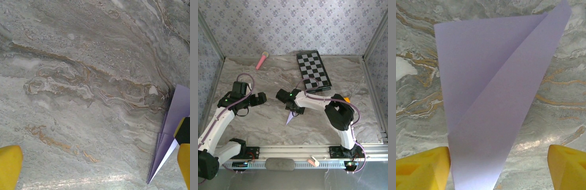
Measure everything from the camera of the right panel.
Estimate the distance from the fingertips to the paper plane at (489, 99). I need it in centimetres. Estimated at 3.5 centimeters.
